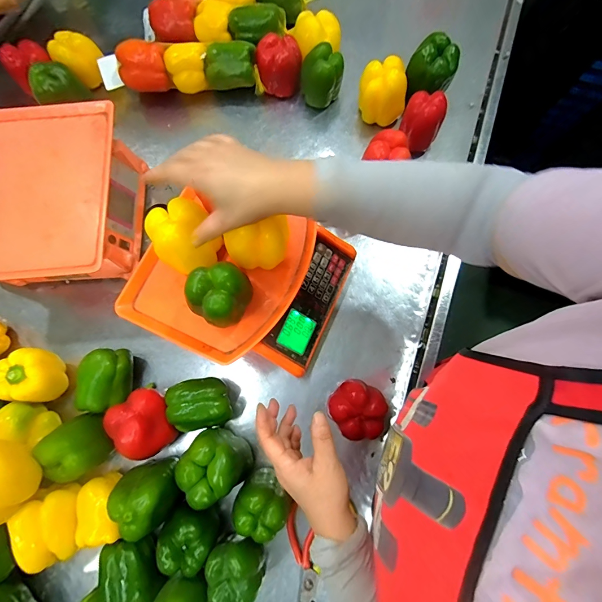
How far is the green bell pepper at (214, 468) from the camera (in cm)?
45.6
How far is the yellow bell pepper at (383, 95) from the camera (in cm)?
62.8
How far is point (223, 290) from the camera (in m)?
0.377
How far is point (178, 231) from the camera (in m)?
0.389
